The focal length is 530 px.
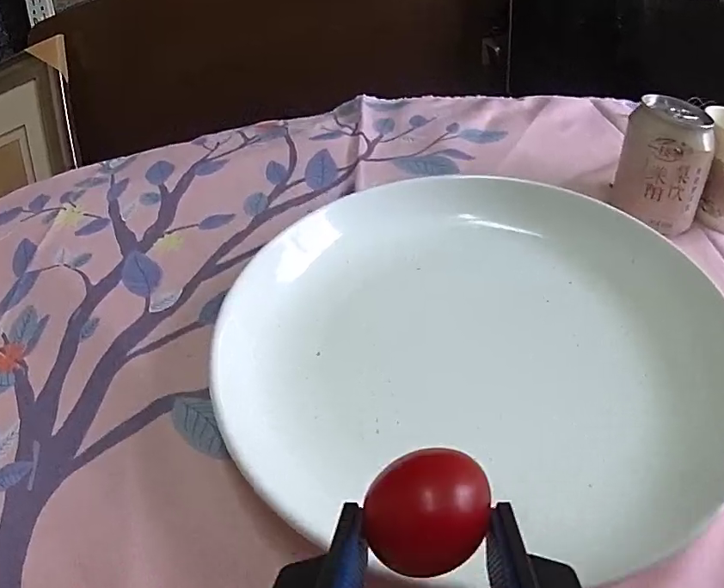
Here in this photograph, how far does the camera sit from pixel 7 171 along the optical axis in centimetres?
87.8

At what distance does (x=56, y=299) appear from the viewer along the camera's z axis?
1.036 ft

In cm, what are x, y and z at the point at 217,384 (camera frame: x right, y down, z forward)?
(-5.9, 3.5, 20.8)

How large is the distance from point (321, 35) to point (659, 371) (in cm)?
91.6

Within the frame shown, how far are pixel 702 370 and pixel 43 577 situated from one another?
0.32 m

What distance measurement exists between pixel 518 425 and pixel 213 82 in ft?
3.11

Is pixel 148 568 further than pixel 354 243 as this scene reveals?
No

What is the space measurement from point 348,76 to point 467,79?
23.9 cm

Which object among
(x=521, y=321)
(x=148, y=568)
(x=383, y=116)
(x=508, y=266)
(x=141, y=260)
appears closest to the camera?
(x=148, y=568)

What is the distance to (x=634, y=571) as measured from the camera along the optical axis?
0.13m

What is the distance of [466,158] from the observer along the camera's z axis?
16.07 inches

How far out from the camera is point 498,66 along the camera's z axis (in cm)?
100.4

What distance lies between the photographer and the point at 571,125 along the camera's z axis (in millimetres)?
459

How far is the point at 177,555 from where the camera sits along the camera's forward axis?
0.607 ft

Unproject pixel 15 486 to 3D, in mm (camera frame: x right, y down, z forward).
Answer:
(-180, 86, 213)

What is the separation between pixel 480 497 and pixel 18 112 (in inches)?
43.58

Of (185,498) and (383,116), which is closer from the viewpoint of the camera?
(185,498)

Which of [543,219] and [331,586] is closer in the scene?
[331,586]

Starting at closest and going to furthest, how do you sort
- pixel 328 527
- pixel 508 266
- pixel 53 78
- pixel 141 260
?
pixel 328 527, pixel 508 266, pixel 141 260, pixel 53 78

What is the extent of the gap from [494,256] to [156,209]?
253 mm

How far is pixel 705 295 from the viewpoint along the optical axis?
0.24 m

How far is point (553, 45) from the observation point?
0.91 m

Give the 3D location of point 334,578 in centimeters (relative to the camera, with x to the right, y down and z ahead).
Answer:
(-0.6, 4.8, 8.0)
